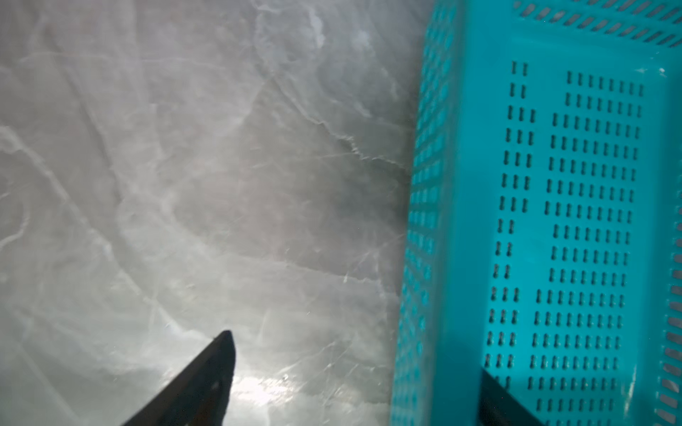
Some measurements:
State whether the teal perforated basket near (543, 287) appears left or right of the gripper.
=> right
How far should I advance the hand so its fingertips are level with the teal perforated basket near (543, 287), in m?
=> 0.060 metres
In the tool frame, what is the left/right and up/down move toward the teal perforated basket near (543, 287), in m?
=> right 0.140 metres, down 0.028 metres
